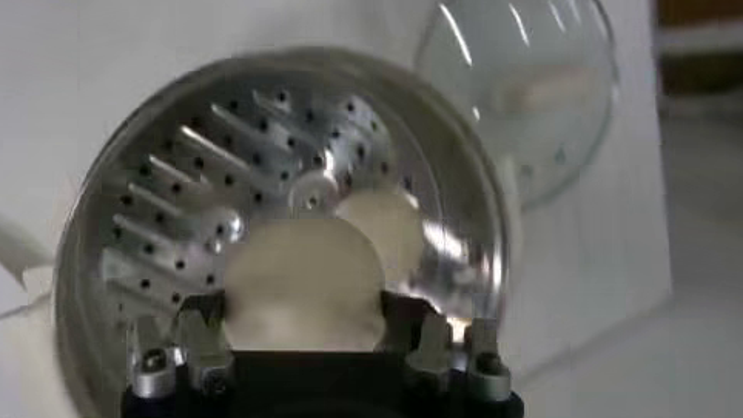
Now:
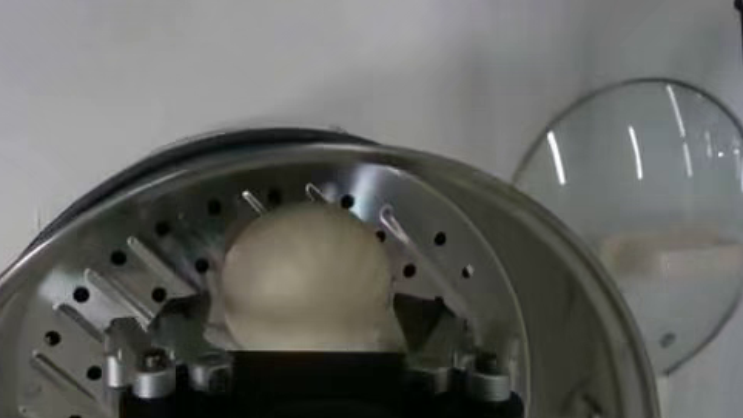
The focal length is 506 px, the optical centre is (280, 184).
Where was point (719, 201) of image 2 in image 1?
[579, 39]
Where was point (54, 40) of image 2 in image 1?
[41, 41]
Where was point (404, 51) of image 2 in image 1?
out of view
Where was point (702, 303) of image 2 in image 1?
[585, 121]
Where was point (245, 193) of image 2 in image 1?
[211, 102]
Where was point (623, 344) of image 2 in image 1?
[465, 129]
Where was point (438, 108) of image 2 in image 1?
[343, 20]
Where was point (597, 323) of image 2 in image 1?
[450, 122]
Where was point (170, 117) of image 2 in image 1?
[143, 78]
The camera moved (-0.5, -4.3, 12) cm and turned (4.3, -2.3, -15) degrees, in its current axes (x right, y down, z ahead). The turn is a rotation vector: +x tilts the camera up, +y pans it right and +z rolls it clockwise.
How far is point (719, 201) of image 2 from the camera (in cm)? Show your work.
Same point in image 1: (579, 39)
Lens distortion: small
Corrected for the turn = (579, 39) rotated by (-4.3, 2.3, 15) degrees = (626, 161)
Shift in x = 626 − 719 = -93 px
Pixels from centre = 626 − 280 = 346 px
Depth = (focal length × move right − pixels from centre × move ahead) ÷ shift = (506 × (-0.5) − 346 × 12) ÷ (-93) = (-253 − 4152) ÷ (-93) = -4405 ÷ (-93) = 47.4 cm
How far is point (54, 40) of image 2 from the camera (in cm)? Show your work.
Same point in image 1: (41, 41)
Lens distortion: small
Corrected for the turn = (41, 41) rotated by (-4.3, 2.3, 15) degrees = (108, 31)
Shift in x = 108 − 54 = 54 px
Pixels from centre = 108 − 280 = -172 px
Depth = (focal length × move right − pixels from centre × move ahead) ÷ shift = (506 × (-0.5) − (-172) × 12) ÷ 54 = (-253 − (-2064)) ÷ 54 = 1811 ÷ 54 = 33.5 cm
